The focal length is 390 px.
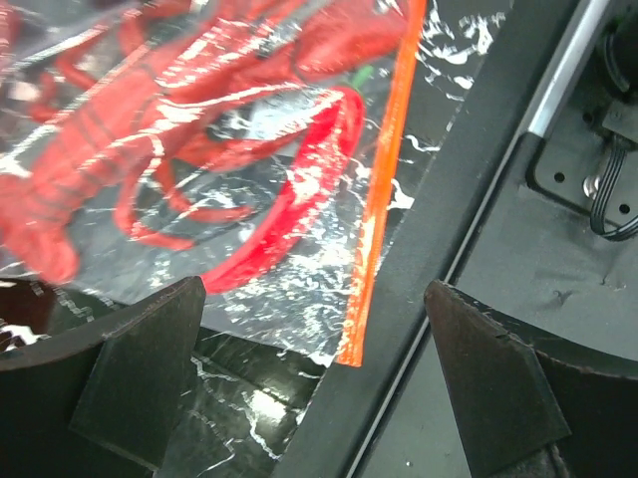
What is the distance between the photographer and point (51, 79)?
0.250m

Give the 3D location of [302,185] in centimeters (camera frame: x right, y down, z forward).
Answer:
(-1.1, -3.4, 23.5)

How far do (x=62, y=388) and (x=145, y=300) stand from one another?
4.7 centimetres

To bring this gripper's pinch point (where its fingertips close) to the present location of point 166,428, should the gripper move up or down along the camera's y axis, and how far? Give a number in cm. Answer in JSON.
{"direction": "down", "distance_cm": 3.8}

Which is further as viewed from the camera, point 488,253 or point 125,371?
point 488,253

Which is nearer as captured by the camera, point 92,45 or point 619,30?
point 619,30

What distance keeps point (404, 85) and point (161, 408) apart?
0.718 ft

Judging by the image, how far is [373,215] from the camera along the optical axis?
23.2cm

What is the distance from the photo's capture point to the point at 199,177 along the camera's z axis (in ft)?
0.786

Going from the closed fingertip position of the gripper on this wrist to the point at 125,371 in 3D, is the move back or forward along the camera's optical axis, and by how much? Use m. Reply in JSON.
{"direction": "back", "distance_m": 0.058}

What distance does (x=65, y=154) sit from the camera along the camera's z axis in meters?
0.244

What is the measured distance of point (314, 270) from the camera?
0.761 ft

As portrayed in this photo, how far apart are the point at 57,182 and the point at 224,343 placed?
0.481 feet

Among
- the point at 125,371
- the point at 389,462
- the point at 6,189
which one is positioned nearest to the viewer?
the point at 125,371

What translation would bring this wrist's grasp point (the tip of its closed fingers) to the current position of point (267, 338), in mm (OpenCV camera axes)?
(-29, 37, 80)

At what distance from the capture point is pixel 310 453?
22.5 cm

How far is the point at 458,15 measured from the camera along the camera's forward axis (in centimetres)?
24.5

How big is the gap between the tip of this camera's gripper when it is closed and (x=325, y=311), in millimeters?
83

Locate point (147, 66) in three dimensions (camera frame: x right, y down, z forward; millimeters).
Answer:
(-111, -113, 247)

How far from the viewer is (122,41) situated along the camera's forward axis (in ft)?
0.822

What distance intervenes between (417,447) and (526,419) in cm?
16.2

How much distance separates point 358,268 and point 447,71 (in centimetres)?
13.6

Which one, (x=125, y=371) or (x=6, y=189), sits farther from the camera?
(x=6, y=189)

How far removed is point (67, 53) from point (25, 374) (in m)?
0.267

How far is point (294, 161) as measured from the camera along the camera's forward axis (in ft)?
0.779

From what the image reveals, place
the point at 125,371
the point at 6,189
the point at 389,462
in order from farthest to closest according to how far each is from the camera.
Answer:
the point at 6,189, the point at 389,462, the point at 125,371

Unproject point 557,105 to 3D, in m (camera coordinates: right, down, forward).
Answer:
(0.144, -0.084, 0.234)
